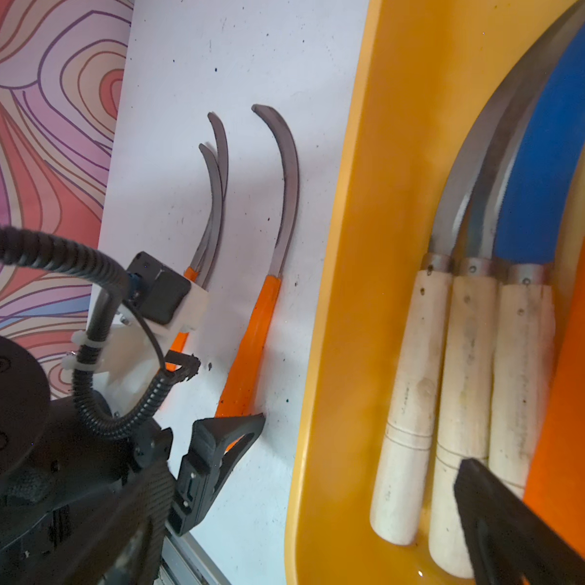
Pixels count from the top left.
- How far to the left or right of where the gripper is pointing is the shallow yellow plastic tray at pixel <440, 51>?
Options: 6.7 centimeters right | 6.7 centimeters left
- 6.7 centimeters right
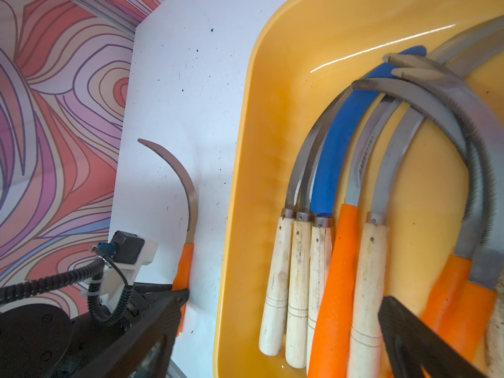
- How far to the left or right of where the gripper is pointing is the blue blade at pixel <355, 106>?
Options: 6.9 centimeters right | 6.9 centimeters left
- 6.9 centimeters right
